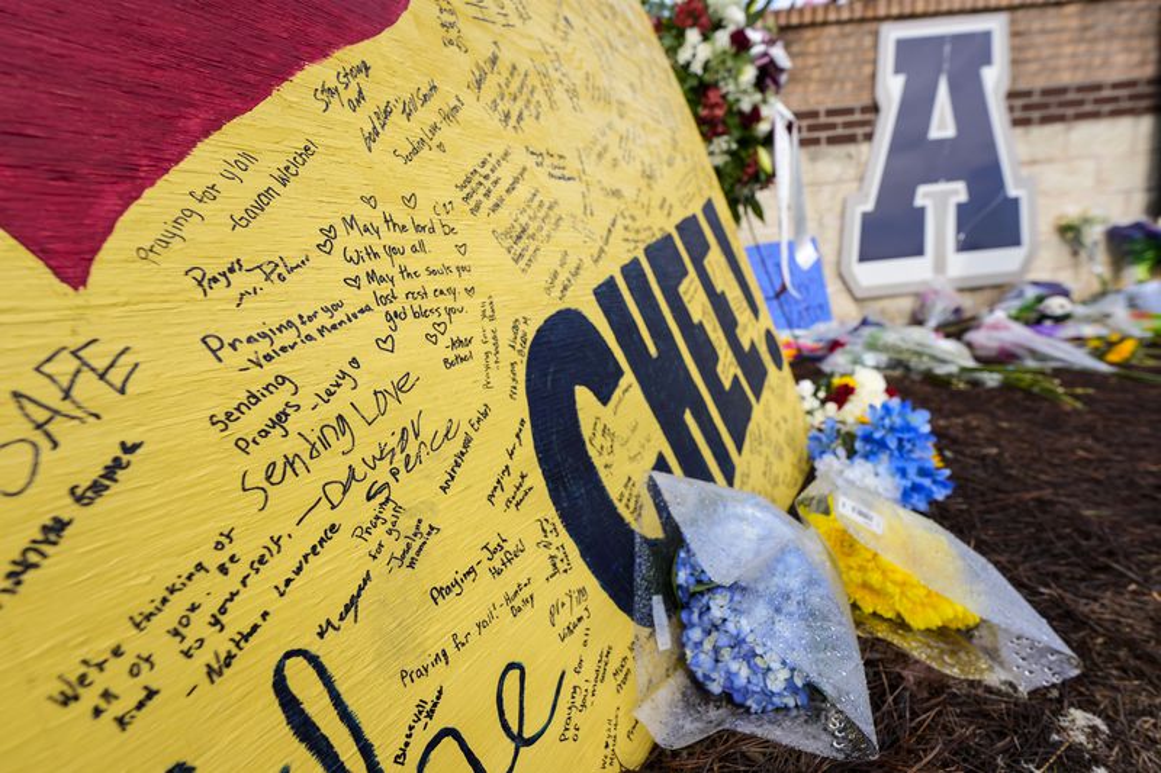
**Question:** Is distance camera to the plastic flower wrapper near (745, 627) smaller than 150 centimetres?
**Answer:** Yes

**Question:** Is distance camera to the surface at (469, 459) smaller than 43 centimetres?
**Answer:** No

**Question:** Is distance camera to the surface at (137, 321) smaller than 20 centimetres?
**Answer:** No

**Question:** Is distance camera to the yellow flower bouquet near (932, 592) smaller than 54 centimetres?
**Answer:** No

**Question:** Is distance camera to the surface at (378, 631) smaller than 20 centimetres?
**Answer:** No

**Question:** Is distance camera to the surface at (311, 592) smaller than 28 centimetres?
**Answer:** No

